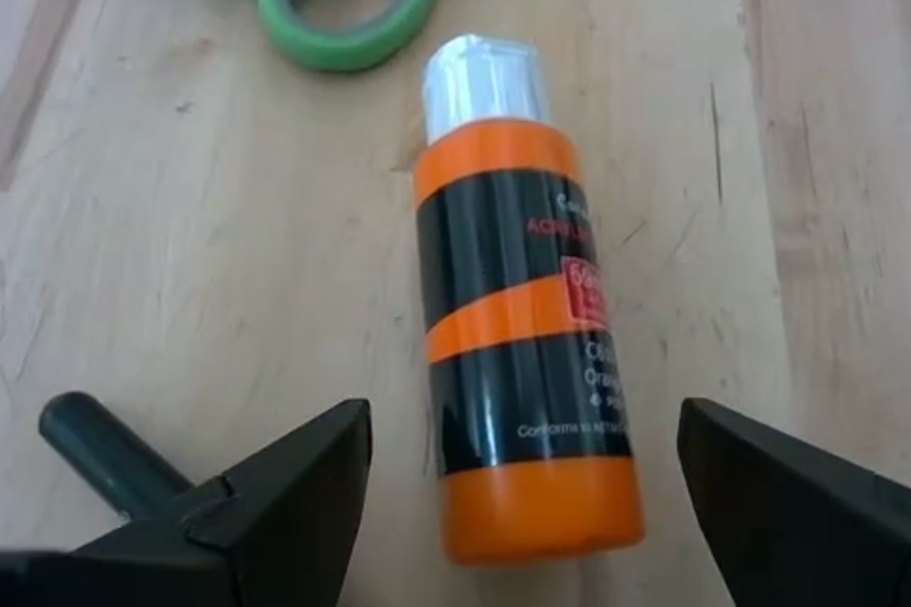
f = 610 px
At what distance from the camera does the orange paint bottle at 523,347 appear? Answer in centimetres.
I'd estimate 9.5 cm.
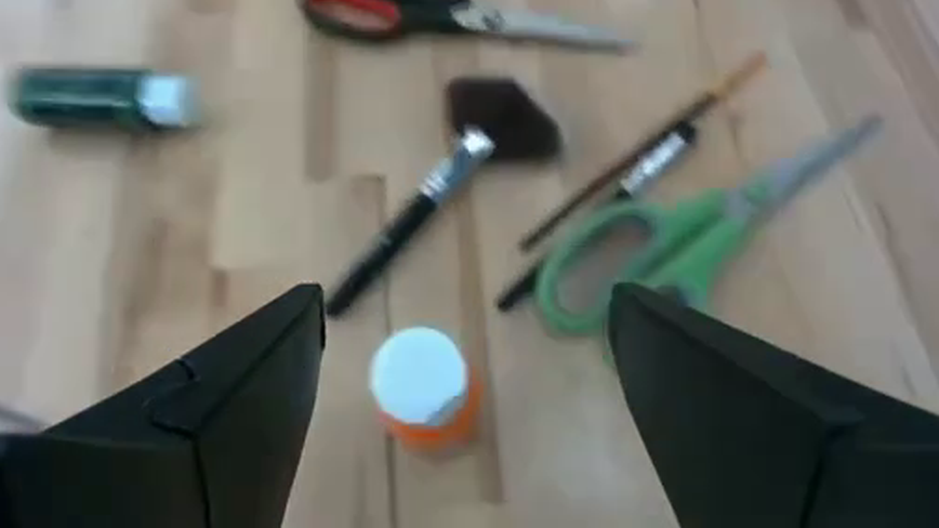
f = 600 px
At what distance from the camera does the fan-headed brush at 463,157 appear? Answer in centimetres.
I'd estimate 29.6 cm.
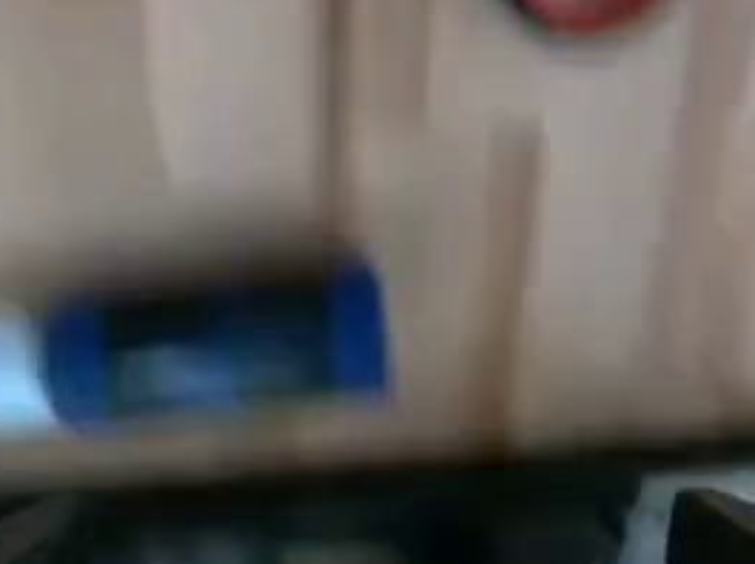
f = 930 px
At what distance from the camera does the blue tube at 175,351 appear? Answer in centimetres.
I'd estimate 20.2 cm.
